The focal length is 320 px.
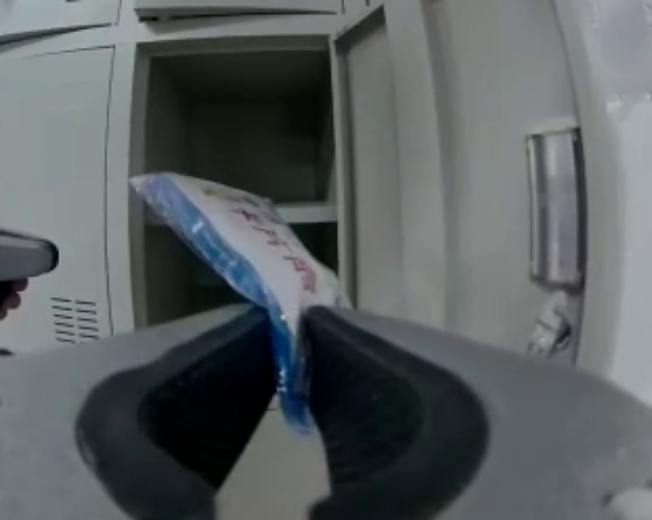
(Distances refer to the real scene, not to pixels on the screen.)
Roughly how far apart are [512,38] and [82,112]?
1.451 ft

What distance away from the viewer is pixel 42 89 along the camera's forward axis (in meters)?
0.27

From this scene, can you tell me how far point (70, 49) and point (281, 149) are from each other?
1.684ft

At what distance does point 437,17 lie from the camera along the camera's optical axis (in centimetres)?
20.0

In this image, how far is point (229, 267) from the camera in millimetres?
117

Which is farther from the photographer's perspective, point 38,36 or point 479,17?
point 38,36

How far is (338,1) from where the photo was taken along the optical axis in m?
0.30

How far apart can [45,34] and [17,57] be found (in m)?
0.05

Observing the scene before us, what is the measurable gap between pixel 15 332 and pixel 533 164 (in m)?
0.60

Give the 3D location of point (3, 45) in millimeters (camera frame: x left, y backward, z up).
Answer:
(452, -234, 259)

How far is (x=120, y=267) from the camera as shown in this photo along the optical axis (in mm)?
338

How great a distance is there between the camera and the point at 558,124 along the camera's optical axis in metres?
0.16

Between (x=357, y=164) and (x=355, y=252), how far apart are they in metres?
0.10

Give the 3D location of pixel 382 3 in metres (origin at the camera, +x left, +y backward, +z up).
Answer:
(-0.062, -0.228, 0.229)

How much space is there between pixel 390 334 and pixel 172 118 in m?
0.59

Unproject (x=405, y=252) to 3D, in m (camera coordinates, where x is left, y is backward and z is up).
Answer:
(-0.069, -0.282, 0.005)

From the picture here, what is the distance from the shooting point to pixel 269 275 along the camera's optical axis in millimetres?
118

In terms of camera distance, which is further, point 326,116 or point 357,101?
point 326,116

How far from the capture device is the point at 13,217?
0.30m

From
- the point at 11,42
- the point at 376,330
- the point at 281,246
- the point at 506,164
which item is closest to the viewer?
the point at 376,330

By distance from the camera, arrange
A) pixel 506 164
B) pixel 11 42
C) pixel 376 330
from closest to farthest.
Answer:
pixel 376 330, pixel 506 164, pixel 11 42

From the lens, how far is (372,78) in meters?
0.28

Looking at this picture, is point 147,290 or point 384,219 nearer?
point 384,219
